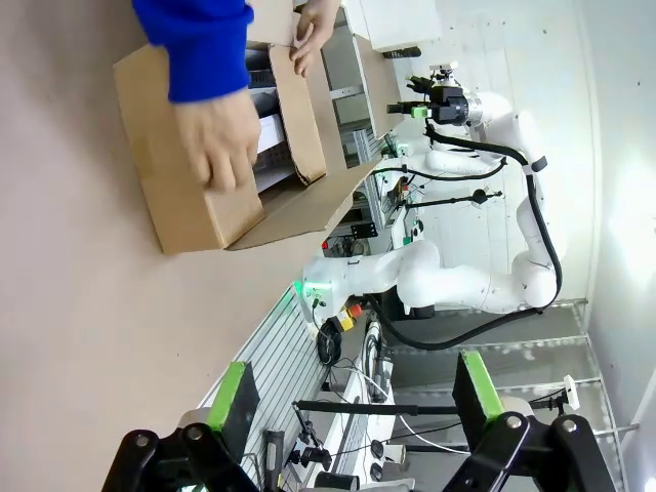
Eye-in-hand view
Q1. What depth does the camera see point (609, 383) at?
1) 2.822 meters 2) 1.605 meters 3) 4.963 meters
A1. 1

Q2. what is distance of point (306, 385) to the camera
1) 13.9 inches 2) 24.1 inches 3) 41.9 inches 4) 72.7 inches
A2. 3

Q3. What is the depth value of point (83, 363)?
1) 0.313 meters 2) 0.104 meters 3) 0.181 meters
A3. 1

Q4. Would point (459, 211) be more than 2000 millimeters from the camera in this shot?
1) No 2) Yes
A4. 2

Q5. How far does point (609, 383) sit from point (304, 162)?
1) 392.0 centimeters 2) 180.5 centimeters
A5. 1

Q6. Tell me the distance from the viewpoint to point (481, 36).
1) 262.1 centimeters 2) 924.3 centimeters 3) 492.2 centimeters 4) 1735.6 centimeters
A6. 1

